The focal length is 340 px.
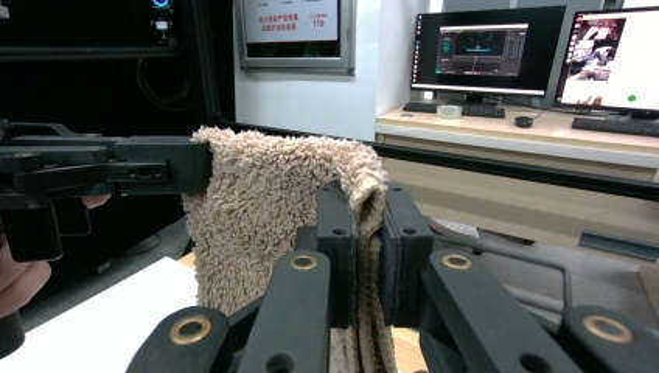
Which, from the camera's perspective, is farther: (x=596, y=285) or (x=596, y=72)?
(x=596, y=285)

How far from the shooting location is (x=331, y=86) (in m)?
1.469

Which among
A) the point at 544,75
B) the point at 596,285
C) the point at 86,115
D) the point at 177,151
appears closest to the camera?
the point at 177,151

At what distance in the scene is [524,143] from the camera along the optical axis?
3.792ft

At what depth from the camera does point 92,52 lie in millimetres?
1146

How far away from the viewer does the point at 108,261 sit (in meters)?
1.615

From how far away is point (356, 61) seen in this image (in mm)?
1378

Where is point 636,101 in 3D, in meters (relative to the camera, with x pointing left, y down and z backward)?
(-1.138, -0.316, -1.237)

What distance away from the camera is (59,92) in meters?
1.151

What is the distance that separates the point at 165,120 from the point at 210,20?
473 mm

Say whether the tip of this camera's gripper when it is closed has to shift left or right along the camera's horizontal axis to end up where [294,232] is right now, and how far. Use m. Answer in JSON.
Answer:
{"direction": "left", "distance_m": 0.023}

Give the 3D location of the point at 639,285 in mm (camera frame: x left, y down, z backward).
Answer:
(-1406, 442, -1514)

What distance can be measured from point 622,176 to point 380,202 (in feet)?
4.339

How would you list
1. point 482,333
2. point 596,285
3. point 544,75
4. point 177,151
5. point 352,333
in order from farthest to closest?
point 596,285, point 544,75, point 177,151, point 352,333, point 482,333

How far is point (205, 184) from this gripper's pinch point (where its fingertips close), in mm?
78

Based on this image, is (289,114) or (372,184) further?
(289,114)

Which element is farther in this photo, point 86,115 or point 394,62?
point 394,62

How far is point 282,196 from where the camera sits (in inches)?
5.31

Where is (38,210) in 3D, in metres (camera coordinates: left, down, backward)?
(0.115, 0.009, -0.132)

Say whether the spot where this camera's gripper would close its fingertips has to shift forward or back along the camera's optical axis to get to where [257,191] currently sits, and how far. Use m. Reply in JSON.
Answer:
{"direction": "forward", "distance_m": 0.029}

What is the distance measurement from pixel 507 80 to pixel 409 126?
0.542 metres

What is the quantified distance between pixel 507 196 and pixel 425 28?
87.6 centimetres

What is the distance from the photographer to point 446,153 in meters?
1.043

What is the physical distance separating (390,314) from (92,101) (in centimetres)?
150.7

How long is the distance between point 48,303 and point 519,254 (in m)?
2.236

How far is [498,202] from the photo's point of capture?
1325 millimetres

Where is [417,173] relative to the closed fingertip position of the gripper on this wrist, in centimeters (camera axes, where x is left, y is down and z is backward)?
(-37.8, -6.9, -135.2)
